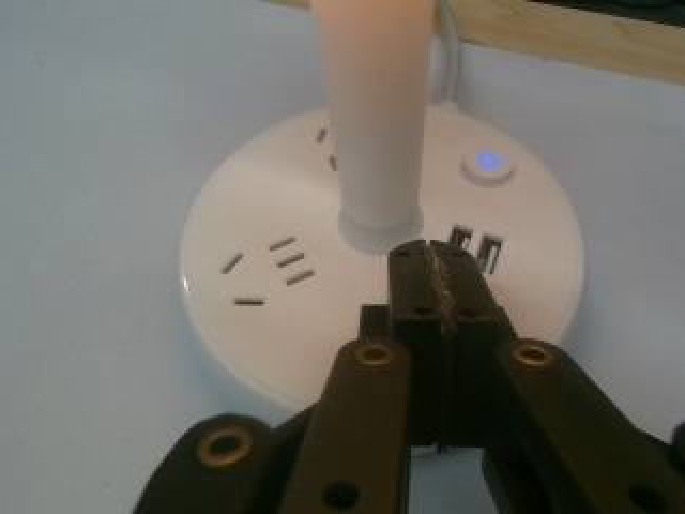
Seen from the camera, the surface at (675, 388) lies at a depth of 5.1 in.
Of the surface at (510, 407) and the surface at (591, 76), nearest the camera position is the surface at (510, 407).
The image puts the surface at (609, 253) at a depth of 6.2 in.
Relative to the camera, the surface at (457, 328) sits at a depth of 3.0 in.
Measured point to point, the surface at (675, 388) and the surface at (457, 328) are 4.0 in apart.
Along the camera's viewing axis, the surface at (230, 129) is 8.2 in out.
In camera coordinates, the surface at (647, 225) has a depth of 6.5 in.
